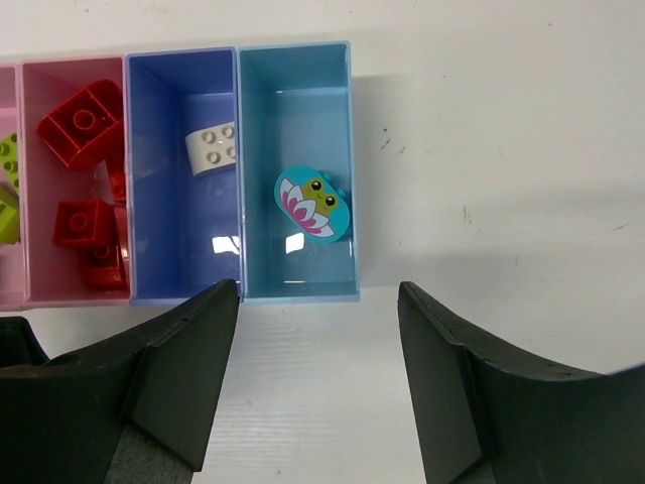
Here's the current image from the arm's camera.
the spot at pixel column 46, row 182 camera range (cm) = 28
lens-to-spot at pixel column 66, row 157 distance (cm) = 27
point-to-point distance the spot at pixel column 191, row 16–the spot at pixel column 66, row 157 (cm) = 16
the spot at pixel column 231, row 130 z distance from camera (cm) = 30
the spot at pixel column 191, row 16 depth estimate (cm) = 33
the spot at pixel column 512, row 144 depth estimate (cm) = 32
